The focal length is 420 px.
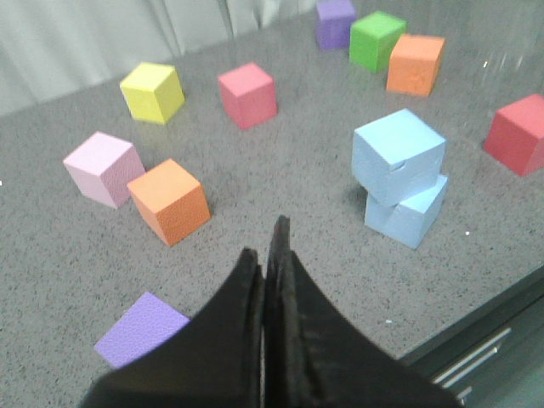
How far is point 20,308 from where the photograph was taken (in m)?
0.44

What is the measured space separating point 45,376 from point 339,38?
0.64 m

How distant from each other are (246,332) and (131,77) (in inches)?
24.29

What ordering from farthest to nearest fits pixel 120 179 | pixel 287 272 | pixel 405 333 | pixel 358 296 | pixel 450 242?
pixel 120 179 > pixel 450 242 > pixel 358 296 > pixel 405 333 > pixel 287 272

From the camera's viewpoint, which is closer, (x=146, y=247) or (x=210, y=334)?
(x=210, y=334)

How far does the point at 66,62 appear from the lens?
709 millimetres

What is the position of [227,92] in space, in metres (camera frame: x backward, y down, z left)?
(-0.597, -0.133, 0.065)

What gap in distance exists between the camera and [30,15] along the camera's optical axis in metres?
0.64

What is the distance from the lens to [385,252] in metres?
0.44

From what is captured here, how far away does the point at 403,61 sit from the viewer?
604 mm

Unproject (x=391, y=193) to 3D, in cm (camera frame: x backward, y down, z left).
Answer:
(-39.6, 0.8, -11.2)

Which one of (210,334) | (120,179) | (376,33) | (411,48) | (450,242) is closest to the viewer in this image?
(210,334)

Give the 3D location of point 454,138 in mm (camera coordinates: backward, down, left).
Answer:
(-556, -62, -241)

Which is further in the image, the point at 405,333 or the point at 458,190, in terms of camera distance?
the point at 458,190

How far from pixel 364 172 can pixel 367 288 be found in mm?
115

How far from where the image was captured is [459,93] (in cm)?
62.4

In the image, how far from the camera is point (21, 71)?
0.69m

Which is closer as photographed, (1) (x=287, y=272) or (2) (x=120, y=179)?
(1) (x=287, y=272)

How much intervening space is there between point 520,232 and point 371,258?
161 millimetres

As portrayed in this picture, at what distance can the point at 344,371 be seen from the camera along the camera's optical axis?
0.06 meters

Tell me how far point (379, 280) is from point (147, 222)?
0.889ft

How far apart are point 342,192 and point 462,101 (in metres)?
0.25

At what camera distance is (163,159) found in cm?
58.7
